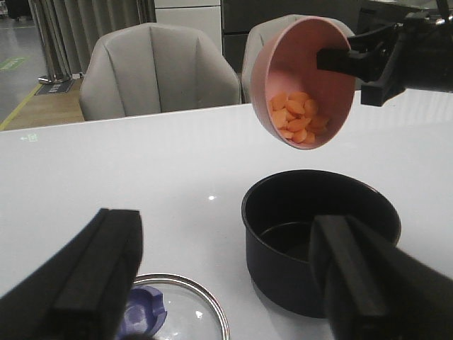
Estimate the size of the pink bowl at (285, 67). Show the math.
Physical size ~ 13.1 cm
Opposite edges: (275, 136), (335, 26)
Size in the image = sqrt((335 - 275)**2 + (136 - 26)**2) = 125 px
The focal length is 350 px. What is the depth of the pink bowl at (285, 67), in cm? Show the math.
Depth = focal length * physical size / size in the image = 350 * 13.1 / 125 = 36.7 cm
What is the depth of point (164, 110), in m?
1.18
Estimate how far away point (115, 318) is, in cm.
8.3
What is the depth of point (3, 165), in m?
0.69
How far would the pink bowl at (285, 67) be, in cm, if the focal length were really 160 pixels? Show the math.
Depth = focal length * physical size / size in the image = 160 * 13.1 / 125 = 16.8 cm
